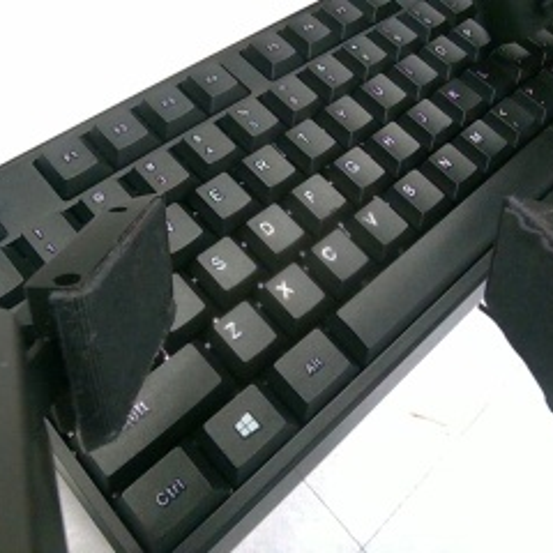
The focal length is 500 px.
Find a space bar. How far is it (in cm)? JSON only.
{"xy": [397, 296], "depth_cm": 14.9}
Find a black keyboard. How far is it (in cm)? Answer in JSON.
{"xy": [335, 146], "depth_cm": 16.9}
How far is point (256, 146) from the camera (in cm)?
16.8
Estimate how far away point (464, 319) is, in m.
0.168
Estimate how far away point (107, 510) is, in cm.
11.7
